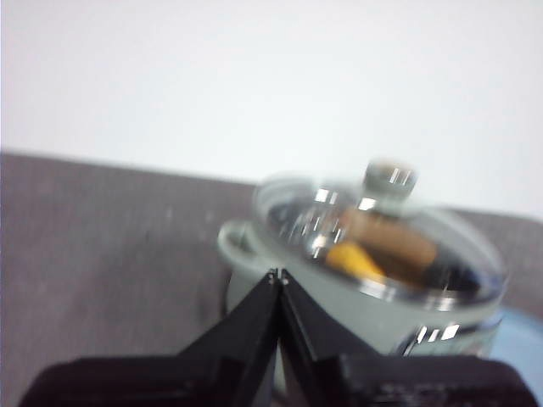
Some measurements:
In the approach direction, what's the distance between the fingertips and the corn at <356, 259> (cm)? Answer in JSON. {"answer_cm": 23.4}
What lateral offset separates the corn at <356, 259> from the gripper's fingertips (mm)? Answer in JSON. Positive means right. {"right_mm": 81}
